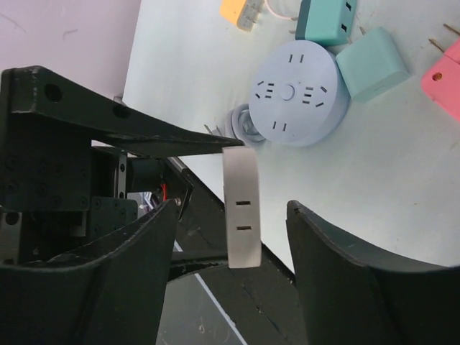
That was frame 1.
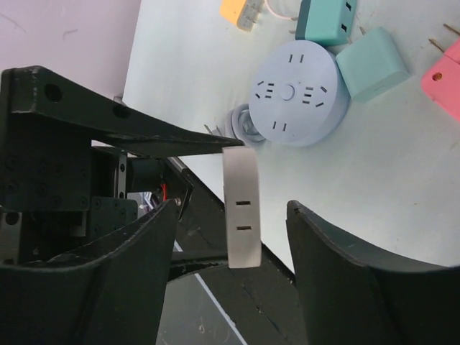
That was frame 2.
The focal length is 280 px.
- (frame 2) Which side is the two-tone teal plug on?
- Right.
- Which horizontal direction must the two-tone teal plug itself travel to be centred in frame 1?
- Left.
